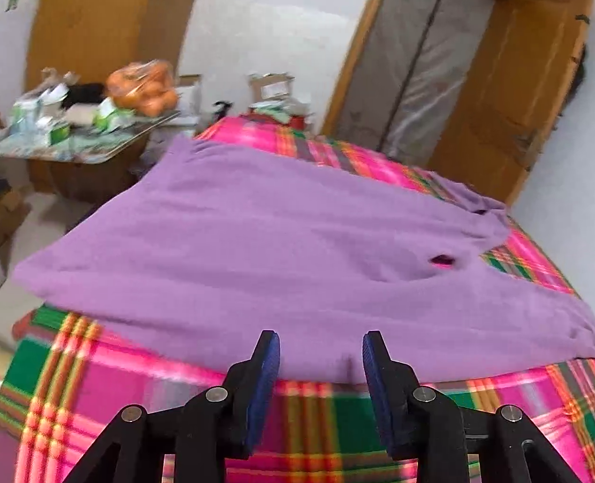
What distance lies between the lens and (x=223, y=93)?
60.52 inches

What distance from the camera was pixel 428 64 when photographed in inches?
62.02

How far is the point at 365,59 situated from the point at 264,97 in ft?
2.48

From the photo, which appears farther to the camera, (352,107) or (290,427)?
(352,107)

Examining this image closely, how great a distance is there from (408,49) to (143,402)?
212.4cm

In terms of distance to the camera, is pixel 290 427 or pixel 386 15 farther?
pixel 386 15

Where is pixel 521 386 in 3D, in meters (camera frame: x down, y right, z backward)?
(0.124, 0.194, -0.176)

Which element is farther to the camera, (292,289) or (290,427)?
(292,289)

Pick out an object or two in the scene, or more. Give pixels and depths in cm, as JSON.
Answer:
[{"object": "plaid bed", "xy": [317, 435], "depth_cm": 12.9}]

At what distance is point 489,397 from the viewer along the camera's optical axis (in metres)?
0.16

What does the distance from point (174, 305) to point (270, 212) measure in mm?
133

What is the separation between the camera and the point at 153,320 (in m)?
0.15

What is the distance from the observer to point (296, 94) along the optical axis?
1.54 metres

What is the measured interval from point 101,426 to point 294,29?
176.8cm

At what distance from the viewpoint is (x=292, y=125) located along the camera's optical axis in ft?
4.57

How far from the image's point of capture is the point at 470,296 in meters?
0.23

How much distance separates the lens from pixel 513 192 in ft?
3.15

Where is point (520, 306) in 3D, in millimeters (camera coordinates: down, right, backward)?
(70, 254, -256)
